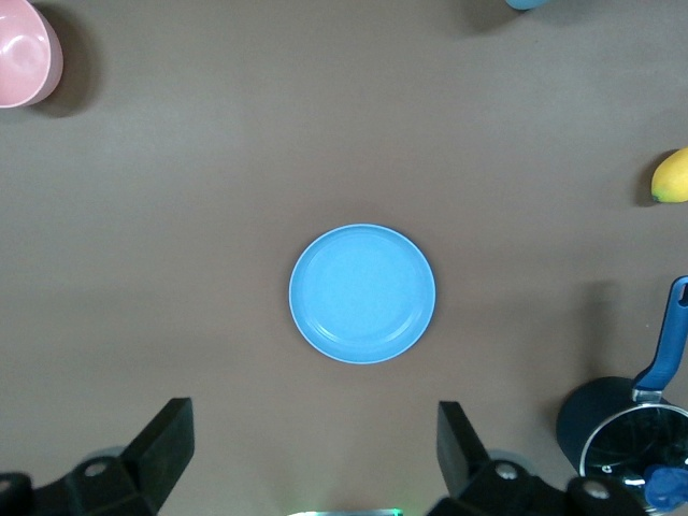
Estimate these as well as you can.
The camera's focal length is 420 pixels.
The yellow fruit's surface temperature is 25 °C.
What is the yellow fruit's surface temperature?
25 °C
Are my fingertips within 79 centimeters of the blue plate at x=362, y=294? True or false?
true
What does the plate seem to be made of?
plastic
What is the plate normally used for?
serving food
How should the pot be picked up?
by its handle
